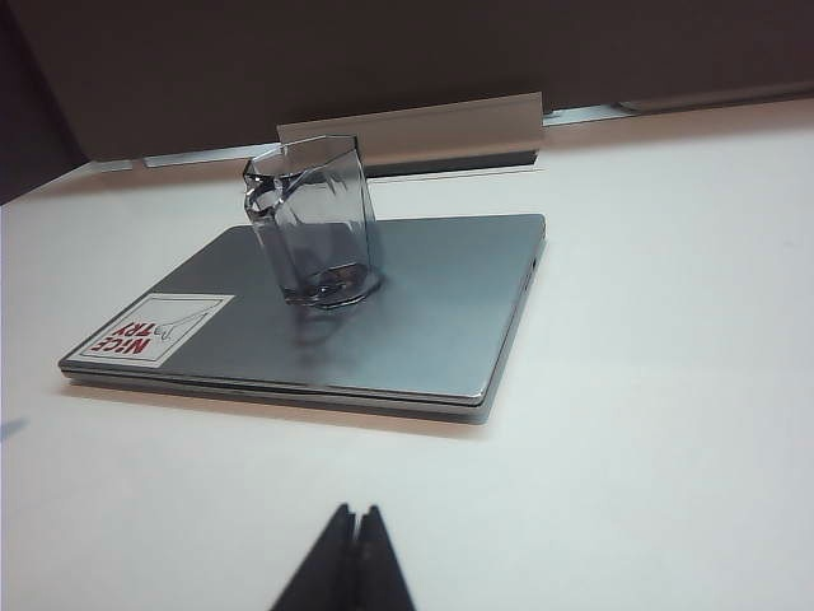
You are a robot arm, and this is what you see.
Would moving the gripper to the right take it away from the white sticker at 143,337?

Yep.

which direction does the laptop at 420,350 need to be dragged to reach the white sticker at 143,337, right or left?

left

